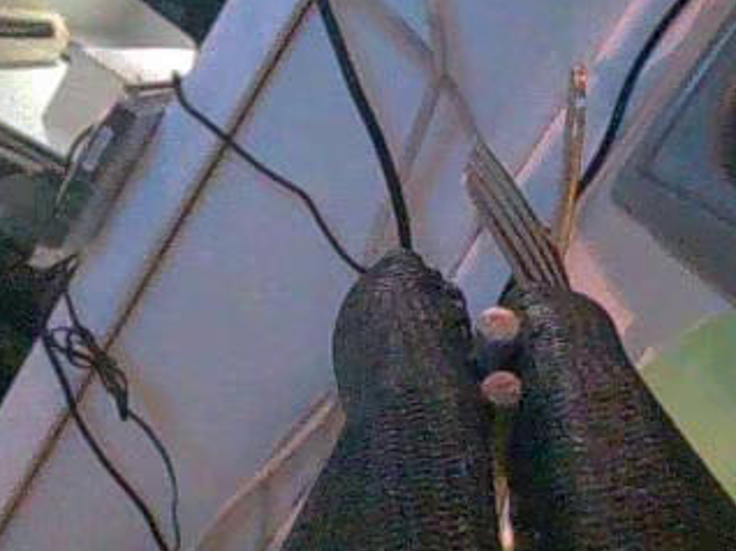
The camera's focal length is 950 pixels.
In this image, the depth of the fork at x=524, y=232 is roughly 0.124 meters.
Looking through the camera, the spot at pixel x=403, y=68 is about 0.541 meters away.
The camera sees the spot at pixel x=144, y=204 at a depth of 0.567 meters.
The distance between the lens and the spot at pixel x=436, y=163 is 0.558 meters.
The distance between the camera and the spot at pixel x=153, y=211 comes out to 0.568 meters.
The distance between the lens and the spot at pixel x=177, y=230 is 0.575 meters.
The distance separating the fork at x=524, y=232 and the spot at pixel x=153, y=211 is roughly 0.469 meters.
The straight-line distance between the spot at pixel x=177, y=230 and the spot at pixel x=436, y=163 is 0.162 meters.
